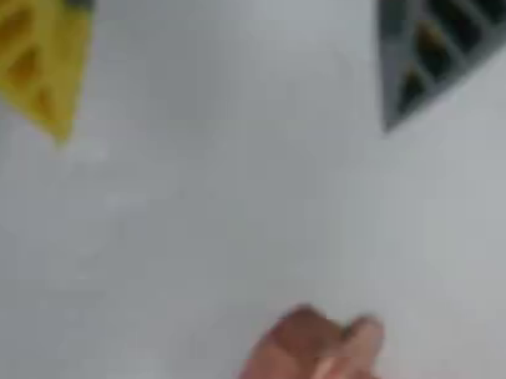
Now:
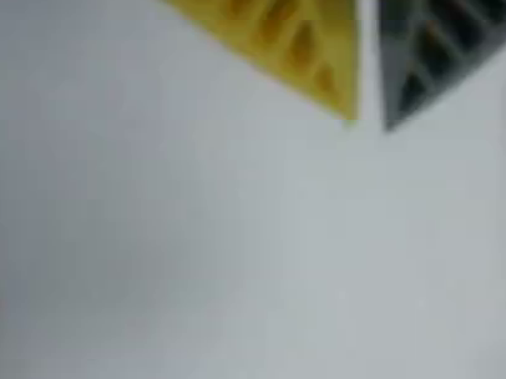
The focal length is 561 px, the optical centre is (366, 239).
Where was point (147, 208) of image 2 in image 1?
out of view
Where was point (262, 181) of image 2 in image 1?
out of view
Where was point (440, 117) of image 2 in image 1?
[94, 149]
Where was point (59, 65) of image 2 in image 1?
out of view
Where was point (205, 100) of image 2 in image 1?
out of view
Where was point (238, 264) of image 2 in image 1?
out of view
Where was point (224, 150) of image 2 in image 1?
out of view
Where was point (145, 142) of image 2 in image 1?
out of view
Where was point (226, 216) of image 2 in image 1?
out of view
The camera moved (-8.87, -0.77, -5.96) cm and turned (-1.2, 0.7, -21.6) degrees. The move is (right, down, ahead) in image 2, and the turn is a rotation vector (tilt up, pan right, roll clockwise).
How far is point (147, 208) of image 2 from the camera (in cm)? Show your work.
Same point in image 1: out of view, so can't triangulate
Estimated depth ≈ 20.4 cm
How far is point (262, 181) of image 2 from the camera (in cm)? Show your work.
Same point in image 1: out of view, so can't triangulate
Estimated depth ≈ 20.7 cm
